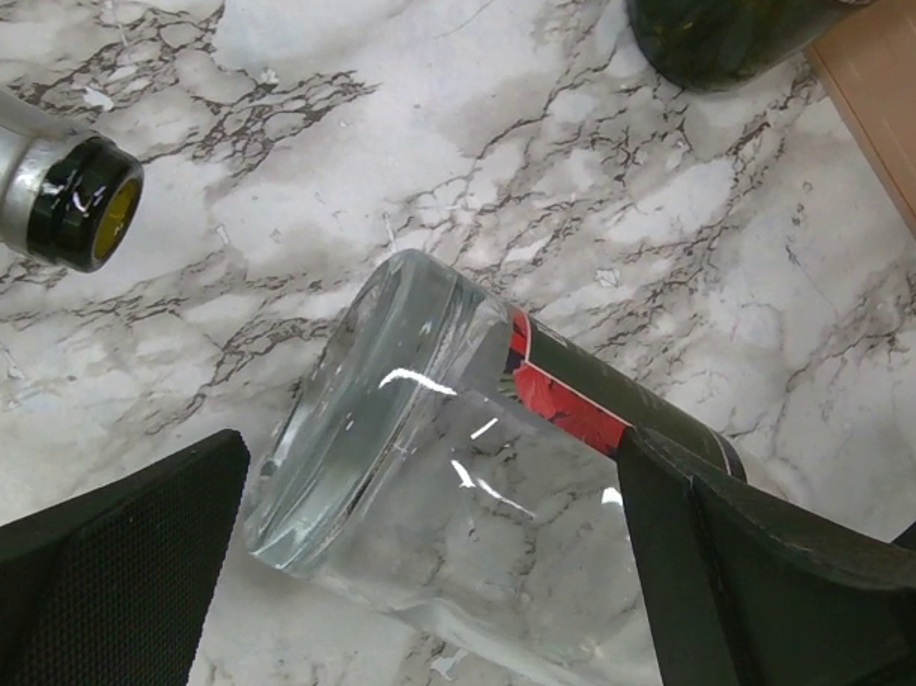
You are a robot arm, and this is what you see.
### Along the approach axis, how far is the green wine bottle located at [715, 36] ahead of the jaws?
The remaining forward travel before the fingers are even with the green wine bottle located at [715, 36] is 177 millimeters.

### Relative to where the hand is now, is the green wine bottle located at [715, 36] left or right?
To grasp the green wine bottle located at [715, 36], the jaws have to slide right.

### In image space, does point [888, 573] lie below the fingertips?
Yes.

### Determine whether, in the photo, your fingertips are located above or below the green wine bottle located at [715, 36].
In the photo, the fingertips are below the green wine bottle located at [715, 36].

